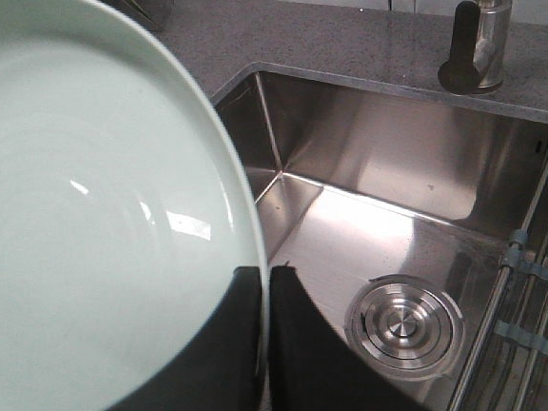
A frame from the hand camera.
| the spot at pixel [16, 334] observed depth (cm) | 15 |
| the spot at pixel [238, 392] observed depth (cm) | 7 |
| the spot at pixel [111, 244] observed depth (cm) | 15 |
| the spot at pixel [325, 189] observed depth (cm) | 74 |
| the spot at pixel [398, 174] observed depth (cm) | 64 |
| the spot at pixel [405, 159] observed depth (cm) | 62 |
